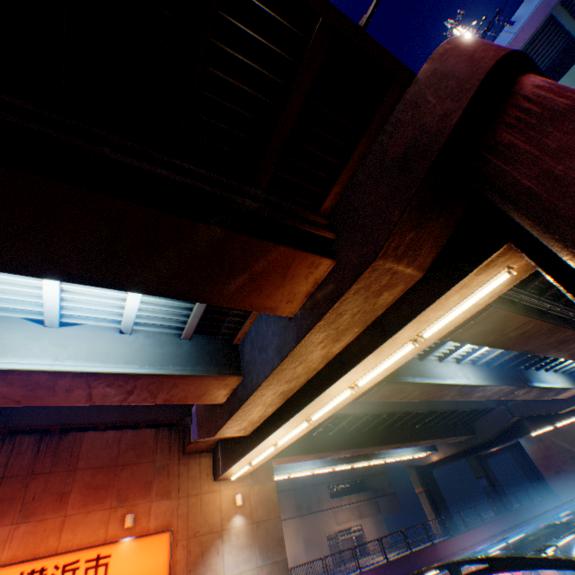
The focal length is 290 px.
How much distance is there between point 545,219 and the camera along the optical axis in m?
3.67

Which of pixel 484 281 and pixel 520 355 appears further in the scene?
pixel 520 355

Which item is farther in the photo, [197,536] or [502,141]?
[197,536]

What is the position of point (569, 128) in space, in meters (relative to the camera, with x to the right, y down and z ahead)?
(3.55, -2.00, 3.62)

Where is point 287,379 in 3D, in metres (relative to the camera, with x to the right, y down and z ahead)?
(-0.01, 2.72, 8.49)

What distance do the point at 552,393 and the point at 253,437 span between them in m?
26.4

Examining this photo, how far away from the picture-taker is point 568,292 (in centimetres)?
404

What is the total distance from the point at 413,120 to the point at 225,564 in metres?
16.9

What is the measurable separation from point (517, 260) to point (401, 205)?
2.43m

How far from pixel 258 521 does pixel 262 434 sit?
6426 mm

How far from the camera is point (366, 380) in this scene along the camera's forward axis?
7.82 meters

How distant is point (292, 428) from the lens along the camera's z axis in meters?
10.1

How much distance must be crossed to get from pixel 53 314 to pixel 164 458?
9555 millimetres

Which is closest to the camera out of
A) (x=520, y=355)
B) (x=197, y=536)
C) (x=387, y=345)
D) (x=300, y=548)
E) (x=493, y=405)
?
(x=387, y=345)

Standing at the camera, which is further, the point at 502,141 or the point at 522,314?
the point at 522,314

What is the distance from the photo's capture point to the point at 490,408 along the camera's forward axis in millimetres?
31734

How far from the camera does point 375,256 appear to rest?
5.36 metres

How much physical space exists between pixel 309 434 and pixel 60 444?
15.6 metres

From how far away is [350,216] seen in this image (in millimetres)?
6184

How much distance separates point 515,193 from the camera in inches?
158

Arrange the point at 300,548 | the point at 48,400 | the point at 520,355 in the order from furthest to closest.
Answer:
1. the point at 300,548
2. the point at 520,355
3. the point at 48,400

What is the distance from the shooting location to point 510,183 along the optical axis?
409 centimetres

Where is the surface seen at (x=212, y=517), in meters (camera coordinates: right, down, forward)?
(-3.37, 10.31, 12.91)
